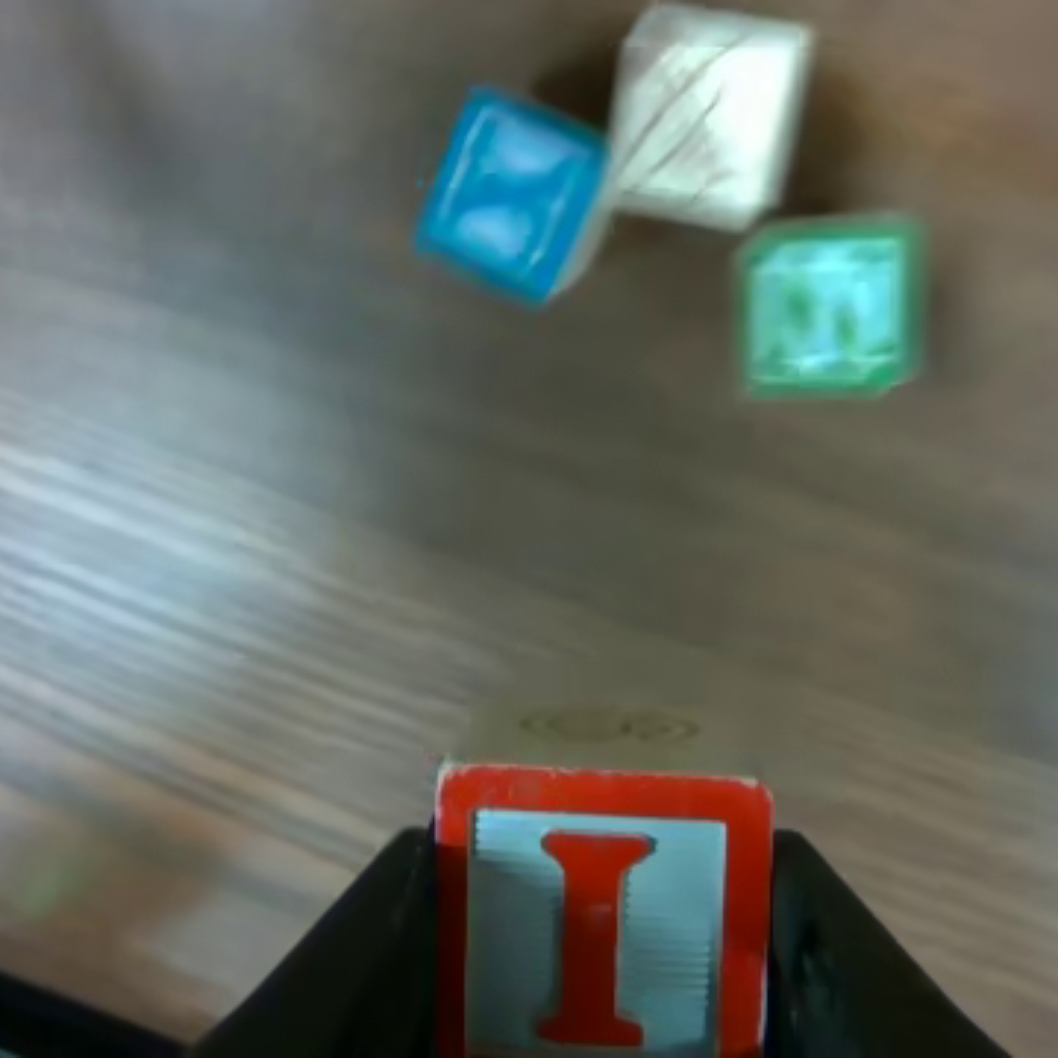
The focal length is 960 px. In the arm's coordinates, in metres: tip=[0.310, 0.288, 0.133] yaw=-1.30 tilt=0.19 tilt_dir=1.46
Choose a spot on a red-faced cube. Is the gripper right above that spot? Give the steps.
Red-faced cube: at (601, 862)
Going straight down, the gripper lands at: (600, 876)
Gap right in the image ≈ 0.002 m
Gap up in the image ≈ 0.010 m
Image right, in the arm's axes = (cos(yaw), sin(yaw)) = (cos(-1.30), sin(-1.30)) = (0.267, -0.964)
Image up, in the arm's axes = (-sin(yaw), cos(yaw)) = (0.964, 0.267)
Move = gap right · image right + gap up · image up = 0.002 · (0.267, -0.964) + 0.010 · (0.964, 0.267) = (0.010, 0.001) m
Goal = tip + move = (0.310, 0.288) + (0.010, 0.001) = (0.320, 0.289) m
Distance to move = √(0.010² + 0.001²) = 0.010 m
Lined up (within 0.02 m)? 0.010 < 0.02, so yes
